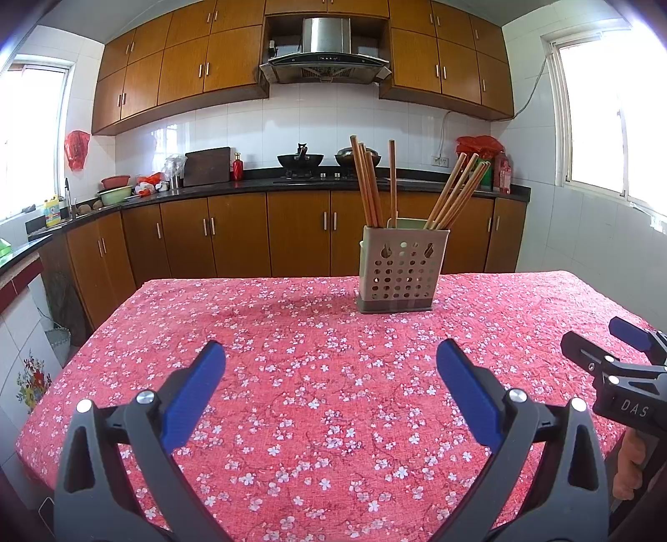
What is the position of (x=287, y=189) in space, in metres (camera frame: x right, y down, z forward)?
(-0.260, -0.480, 1.428)

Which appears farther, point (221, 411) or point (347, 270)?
point (347, 270)

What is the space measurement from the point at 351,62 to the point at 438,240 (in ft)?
5.163

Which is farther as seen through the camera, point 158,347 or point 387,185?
point 387,185

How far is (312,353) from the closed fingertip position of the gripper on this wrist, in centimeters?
20.1

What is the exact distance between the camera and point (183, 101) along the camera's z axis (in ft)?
4.408

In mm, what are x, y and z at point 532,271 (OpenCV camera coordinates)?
(1562, -8, 1556)

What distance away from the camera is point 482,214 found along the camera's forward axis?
5.096 feet

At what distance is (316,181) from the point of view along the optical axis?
1.494m

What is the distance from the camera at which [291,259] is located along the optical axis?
1.597 meters

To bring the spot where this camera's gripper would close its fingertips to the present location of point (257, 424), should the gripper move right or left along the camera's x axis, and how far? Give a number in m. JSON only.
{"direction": "left", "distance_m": 0.072}

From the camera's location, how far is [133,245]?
1.460 m

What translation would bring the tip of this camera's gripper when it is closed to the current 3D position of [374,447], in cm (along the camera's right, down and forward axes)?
(3.9, 12.4, 6.0)

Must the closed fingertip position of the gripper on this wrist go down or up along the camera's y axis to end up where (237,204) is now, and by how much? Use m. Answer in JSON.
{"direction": "up", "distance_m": 0.444}

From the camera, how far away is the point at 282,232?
1.522m

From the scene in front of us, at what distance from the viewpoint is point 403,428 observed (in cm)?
20.9

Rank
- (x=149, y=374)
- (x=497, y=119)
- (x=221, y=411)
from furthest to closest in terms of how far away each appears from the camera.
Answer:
(x=497, y=119), (x=149, y=374), (x=221, y=411)

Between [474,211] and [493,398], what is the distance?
1.805 metres

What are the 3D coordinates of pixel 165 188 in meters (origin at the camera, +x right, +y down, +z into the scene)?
(-1.404, -0.710, 1.751)

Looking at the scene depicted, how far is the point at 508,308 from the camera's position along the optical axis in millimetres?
409

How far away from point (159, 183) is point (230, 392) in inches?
87.02

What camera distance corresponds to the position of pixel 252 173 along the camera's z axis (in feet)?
6.125

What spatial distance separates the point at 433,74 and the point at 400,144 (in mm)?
686

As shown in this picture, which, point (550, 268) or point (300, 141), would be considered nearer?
point (550, 268)

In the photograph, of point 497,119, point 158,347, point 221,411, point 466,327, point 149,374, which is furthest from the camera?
point 497,119

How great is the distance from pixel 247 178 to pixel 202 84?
86.7cm

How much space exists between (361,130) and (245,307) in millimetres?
1885
